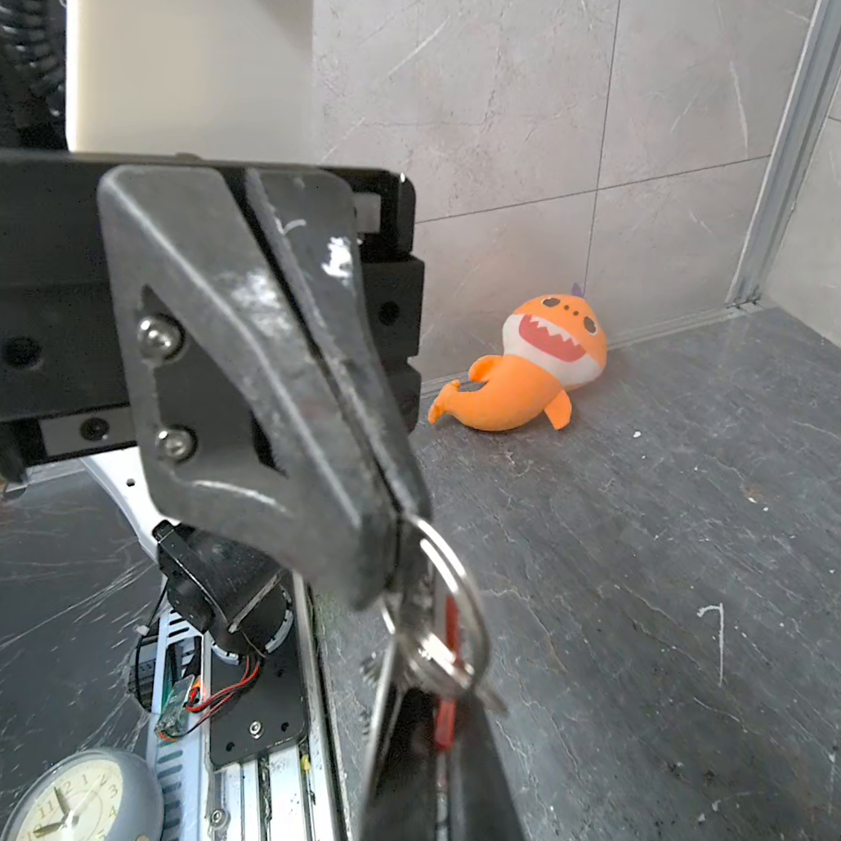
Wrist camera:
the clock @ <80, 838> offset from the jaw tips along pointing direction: 12.5cm.
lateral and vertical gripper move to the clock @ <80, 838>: Left: 21.7cm, down: 28.2cm.
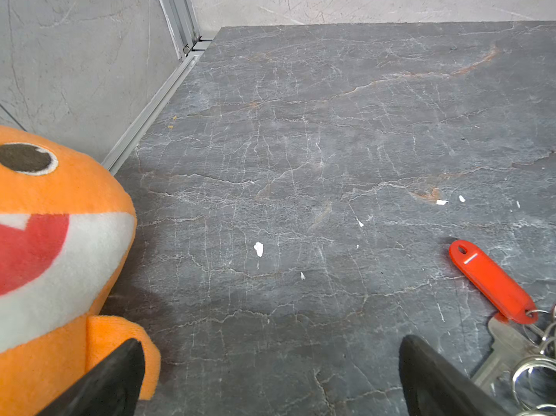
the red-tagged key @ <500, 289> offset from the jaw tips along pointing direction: 4.4cm.
